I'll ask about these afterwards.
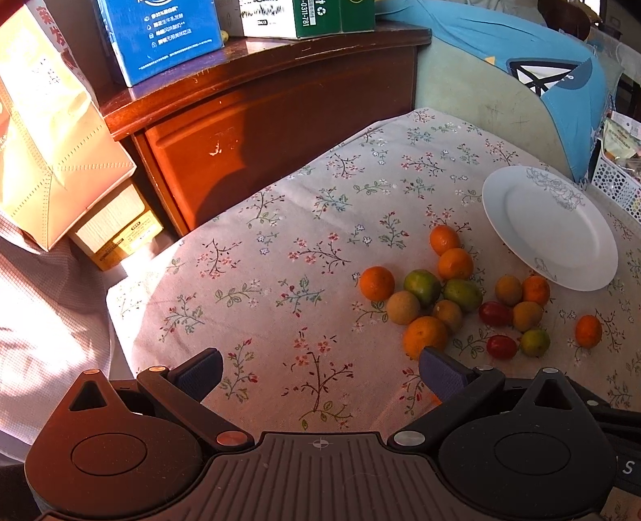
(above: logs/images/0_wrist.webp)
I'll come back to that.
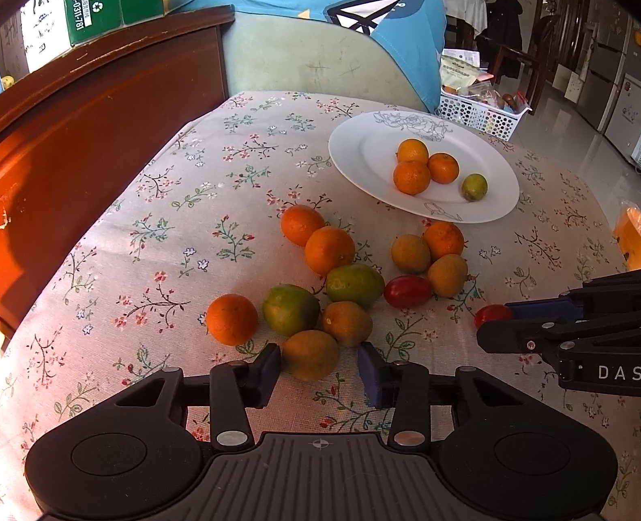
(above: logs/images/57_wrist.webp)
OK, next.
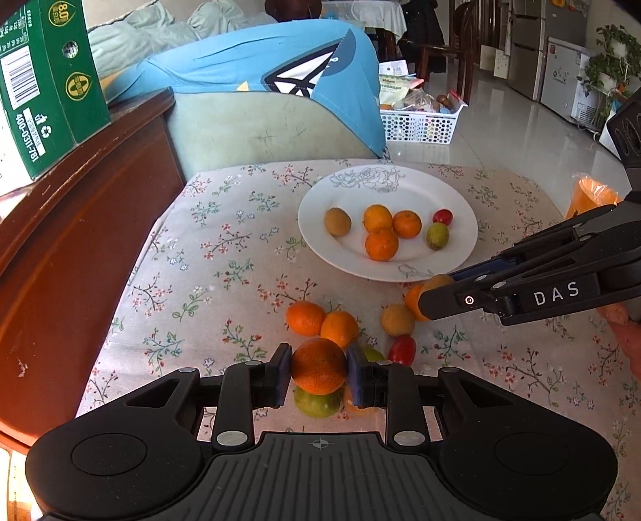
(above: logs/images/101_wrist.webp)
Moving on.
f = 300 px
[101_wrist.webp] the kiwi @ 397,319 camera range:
23.1 centimetres.
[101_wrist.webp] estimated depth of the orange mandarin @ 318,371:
13.1 centimetres.
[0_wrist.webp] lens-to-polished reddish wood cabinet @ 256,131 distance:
32.7 centimetres.
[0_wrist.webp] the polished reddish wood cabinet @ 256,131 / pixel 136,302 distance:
23.2 centimetres.
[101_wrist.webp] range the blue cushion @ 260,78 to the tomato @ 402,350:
37.4 centimetres.
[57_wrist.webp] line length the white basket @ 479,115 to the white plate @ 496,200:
108.2 centimetres.
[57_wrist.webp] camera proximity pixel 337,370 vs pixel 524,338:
Pixel 524,338.
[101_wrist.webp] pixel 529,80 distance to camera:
207.4 centimetres.
